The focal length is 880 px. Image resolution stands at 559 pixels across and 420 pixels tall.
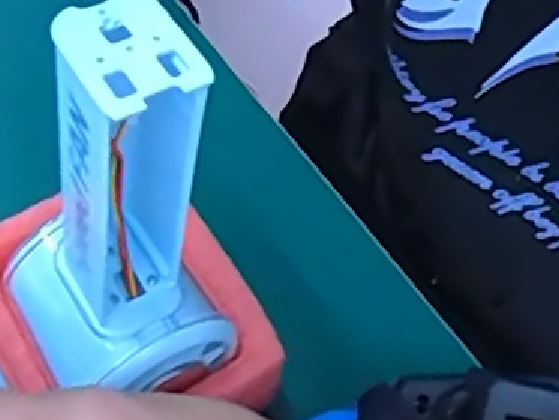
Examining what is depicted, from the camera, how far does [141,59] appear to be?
183 millimetres

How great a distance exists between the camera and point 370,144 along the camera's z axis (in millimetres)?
426

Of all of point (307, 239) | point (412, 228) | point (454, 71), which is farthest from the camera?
point (412, 228)

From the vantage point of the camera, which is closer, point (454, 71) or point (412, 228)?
point (454, 71)

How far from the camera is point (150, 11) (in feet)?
0.621

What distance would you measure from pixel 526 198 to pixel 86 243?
6.75 inches

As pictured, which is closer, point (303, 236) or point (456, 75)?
point (456, 75)

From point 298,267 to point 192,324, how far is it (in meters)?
0.097

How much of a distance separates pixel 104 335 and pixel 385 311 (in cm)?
12.5

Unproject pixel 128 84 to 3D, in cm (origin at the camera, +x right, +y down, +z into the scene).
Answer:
(-3.1, -2.6, 17.8)

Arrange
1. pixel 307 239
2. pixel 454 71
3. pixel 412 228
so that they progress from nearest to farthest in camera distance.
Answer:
pixel 454 71
pixel 307 239
pixel 412 228

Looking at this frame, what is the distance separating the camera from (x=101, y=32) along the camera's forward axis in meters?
0.185

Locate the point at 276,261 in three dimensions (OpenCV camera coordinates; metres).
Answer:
(-0.002, 0.020, 0.349)

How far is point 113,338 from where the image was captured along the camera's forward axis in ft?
0.823

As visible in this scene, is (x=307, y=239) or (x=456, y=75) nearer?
(x=456, y=75)

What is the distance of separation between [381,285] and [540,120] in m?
0.085

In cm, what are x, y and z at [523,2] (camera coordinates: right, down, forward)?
(7.7, -6.6, 28.4)

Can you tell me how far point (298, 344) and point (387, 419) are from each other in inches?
2.96

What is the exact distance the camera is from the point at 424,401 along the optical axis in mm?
264

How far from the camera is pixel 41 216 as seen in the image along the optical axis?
0.294 meters

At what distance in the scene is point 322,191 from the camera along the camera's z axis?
354 mm

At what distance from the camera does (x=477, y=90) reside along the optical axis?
12.10 inches

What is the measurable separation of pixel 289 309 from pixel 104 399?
0.165m
